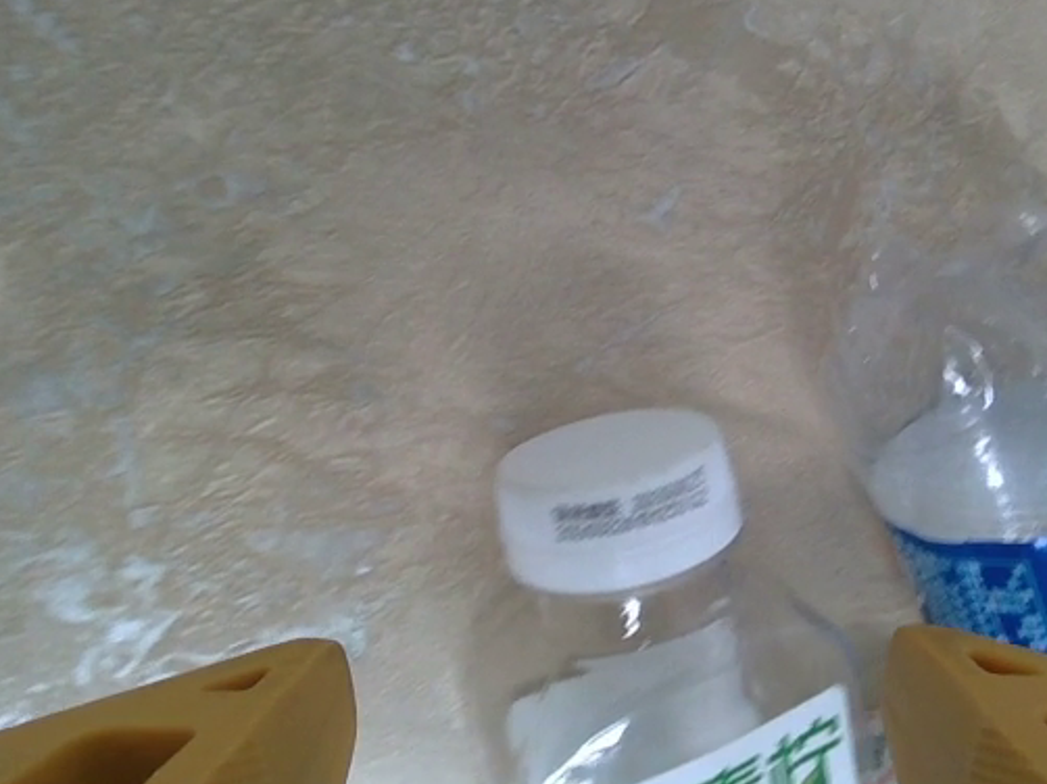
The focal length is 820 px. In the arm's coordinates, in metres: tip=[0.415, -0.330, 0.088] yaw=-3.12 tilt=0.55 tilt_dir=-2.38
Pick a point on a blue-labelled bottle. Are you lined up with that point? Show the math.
Blue-labelled bottle: pixel (1041, 501)
Where the gripper would land: (510, 565)
Offset right in the picture ≈ 0.086 m
Offset up in the picture ≈ 0.008 m
Picture right, in the arm's axes = (cos(yaw), sin(yaw)) = (cos(-3.12), sin(-3.12)) = (-1.000, -0.022)
Picture up, in the arm's axes = (-sin(yaw), cos(yaw)) = (0.022, -1.000)
Move = offset right * picture right + offset up * picture up = 0.086 * (-1.000, -0.022) + 0.008 * (0.022, -1.000) = (-0.086, -0.010) m
Goal = tip + move = (0.415, -0.330) + (-0.086, -0.010) = (0.329, -0.340) m
Length of the move = sqrt((-0.086)^2 + (-0.010)^2) = 0.087 m
Lined up (within 0.02 m)? 0.087 >= 0.02, so no
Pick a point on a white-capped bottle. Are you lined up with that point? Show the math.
White-capped bottle: pixel (647, 691)
Where the gripper would land: (510, 565)
Offset right in the picture ≈ 0.020 m
Offset up in the picture ≈ -0.020 m
Picture right, in the arm's axes = (cos(yaw), sin(yaw)) = (cos(-3.12), sin(-3.12)) = (-1.000, -0.022)
Picture up, in the arm's axes = (-sin(yaw), cos(yaw)) = (0.022, -1.000)
Move = offset right * picture right + offset up * picture up = 0.020 * (-1.000, -0.022) + (-0.020) * (0.022, -1.000) = (-0.020, 0.020) m
Goal = tip + move = (0.415, -0.330) + (-0.020, 0.020) = (0.395, -0.310) m
Length of the move = sqrt((-0.020)^2 + 0.020^2) = 0.028 m
Lined up (within 0.02 m)? 0.028 >= 0.02, so no
